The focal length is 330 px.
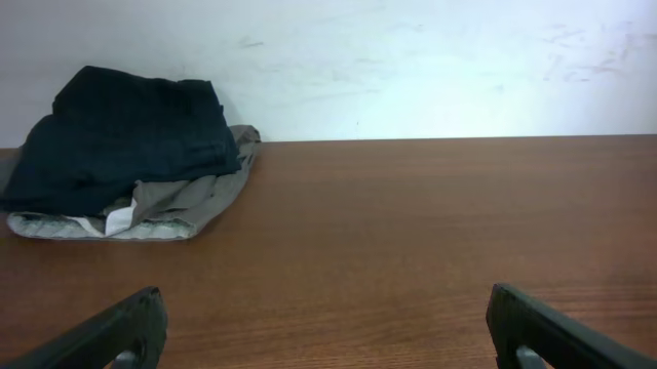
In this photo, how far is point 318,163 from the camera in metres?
0.547

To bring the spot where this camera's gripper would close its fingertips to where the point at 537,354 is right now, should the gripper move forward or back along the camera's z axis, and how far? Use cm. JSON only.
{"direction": "back", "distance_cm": 2.0}

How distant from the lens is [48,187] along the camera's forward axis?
37.7 centimetres

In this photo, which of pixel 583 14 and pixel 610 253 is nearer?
pixel 610 253

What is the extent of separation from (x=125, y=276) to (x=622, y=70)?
873 mm

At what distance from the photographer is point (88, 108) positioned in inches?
19.04

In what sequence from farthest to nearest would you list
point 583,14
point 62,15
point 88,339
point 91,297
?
point 583,14, point 62,15, point 91,297, point 88,339

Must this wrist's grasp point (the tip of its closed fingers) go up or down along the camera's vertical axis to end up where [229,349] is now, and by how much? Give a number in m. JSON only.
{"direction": "down", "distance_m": 0.097}

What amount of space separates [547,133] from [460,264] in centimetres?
48.9

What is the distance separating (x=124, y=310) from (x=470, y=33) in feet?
2.078

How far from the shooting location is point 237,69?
0.552 m

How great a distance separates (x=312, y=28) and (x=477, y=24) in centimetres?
27.9

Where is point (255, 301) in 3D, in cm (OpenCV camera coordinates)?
(-6.8, 10.7, 30.4)

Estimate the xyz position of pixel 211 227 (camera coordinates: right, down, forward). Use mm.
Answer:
(-140, 50, 398)

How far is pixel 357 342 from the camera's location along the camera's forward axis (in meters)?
0.271

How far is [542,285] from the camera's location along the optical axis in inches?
12.90

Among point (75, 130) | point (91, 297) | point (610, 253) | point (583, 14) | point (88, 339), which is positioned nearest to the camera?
point (88, 339)

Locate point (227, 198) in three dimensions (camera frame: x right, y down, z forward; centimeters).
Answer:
(-13.0, 1.7, 42.7)

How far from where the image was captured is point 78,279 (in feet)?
1.058

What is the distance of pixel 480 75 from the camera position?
0.602 metres

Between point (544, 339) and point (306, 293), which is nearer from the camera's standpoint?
point (544, 339)

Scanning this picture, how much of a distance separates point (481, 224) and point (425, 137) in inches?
10.98

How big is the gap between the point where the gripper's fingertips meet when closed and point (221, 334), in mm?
220

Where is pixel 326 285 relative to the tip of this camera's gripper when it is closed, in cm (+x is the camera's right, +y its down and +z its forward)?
(-0.1, 6.4, 22.8)

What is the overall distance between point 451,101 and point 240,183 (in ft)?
1.362

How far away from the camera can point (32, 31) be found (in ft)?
1.621

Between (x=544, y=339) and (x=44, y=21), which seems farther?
(x=44, y=21)
